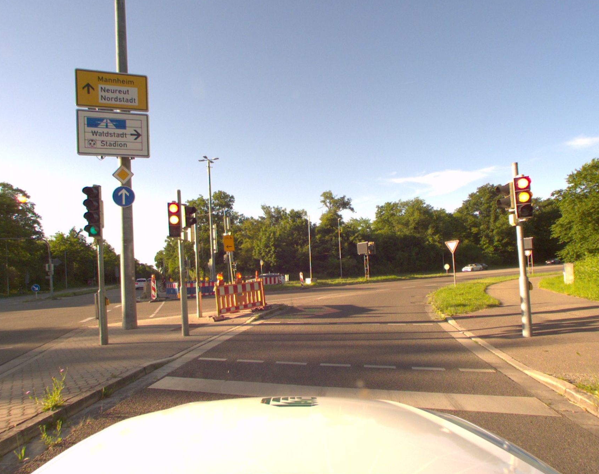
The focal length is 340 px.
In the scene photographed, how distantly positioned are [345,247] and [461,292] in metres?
46.6

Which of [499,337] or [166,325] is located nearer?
[499,337]

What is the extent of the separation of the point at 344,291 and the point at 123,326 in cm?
1506

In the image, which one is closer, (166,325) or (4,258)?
(166,325)

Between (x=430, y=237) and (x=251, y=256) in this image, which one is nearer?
(x=251, y=256)

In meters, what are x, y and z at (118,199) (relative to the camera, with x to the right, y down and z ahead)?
(-5.13, -1.03, 9.54)

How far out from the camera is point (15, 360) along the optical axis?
6.15 metres

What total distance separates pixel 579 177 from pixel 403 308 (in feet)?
66.6

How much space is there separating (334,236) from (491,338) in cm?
6005

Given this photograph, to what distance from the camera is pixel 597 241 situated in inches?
857

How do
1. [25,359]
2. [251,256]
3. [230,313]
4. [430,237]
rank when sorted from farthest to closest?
1. [430,237]
2. [251,256]
3. [230,313]
4. [25,359]

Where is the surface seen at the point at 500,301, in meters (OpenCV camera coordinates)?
(7.27, 2.33, 12.55)

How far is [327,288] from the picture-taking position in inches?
1048

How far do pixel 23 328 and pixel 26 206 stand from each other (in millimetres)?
76808

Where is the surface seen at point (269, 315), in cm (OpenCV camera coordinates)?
(-103, 258, 1119)

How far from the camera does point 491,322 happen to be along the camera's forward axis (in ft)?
28.7

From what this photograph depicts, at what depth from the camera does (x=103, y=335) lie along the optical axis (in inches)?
341

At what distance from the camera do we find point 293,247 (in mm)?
69068

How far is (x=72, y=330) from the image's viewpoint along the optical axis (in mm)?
9717

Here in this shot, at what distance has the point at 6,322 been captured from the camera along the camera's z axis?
12288 millimetres

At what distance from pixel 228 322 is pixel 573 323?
8.52 metres

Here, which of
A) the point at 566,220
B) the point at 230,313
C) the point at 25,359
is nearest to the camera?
the point at 25,359

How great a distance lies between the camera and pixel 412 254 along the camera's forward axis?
72.0 meters
